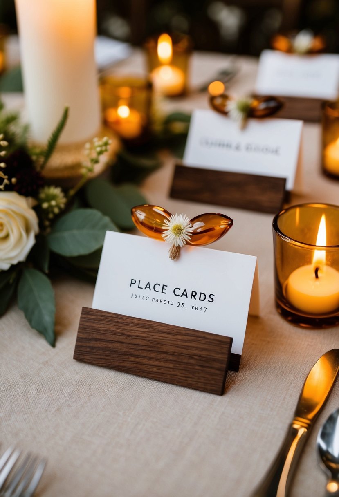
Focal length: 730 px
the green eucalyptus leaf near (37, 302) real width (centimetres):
2.3
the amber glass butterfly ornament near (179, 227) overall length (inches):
2.1
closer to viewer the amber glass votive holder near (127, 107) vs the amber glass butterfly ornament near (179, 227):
amber glass butterfly ornament
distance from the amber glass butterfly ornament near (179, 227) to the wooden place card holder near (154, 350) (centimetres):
7.2
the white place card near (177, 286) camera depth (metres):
0.423
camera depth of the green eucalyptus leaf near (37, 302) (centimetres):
45.2
